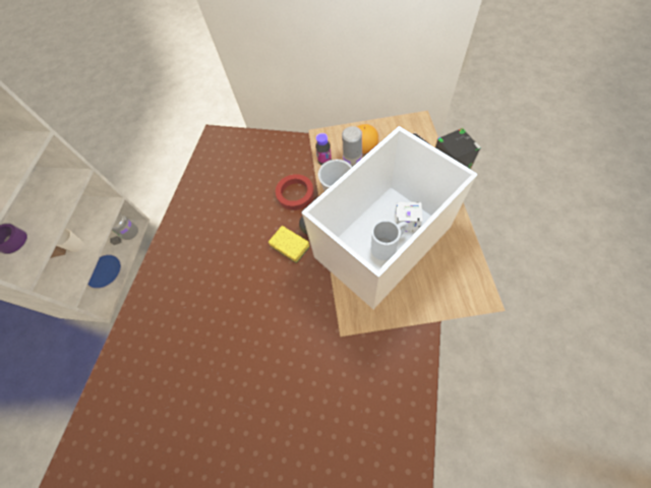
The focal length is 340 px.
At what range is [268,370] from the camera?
2.480 ft

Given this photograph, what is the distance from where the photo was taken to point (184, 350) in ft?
2.598

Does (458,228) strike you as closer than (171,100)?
Yes

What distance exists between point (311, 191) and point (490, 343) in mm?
942

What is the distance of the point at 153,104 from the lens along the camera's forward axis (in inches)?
82.31

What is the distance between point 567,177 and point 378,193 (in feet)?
4.096

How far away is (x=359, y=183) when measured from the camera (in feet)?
2.531

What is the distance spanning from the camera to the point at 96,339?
1451mm

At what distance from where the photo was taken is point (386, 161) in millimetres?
802

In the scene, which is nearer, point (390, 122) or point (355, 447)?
point (355, 447)

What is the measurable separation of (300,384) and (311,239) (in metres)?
0.321

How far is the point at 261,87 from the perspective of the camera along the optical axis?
124.9 centimetres

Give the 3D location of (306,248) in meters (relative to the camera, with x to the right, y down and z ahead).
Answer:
(-0.049, 0.012, 0.871)

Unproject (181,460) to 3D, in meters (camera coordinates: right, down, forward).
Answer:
(-0.296, 0.444, 0.692)

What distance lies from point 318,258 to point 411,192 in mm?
299

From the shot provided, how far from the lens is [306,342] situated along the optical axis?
2.548ft

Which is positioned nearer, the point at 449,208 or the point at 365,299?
the point at 449,208
